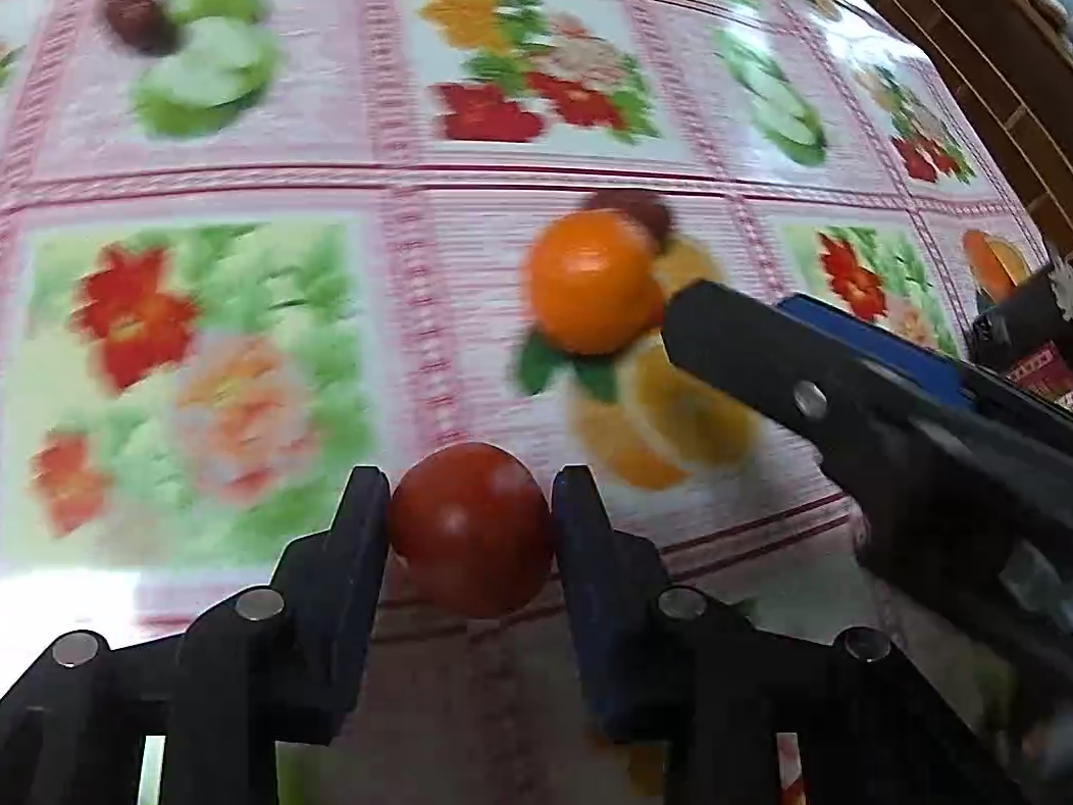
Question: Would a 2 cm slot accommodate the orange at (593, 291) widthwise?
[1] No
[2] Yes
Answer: 1

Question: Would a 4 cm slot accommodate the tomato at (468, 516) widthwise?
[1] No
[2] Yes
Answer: 2

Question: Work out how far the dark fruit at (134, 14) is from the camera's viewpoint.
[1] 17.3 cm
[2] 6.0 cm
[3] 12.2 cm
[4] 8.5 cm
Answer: 1

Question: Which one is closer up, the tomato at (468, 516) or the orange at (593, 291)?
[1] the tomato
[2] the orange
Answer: 1

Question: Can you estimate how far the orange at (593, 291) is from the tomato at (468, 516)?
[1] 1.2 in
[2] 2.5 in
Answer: 2

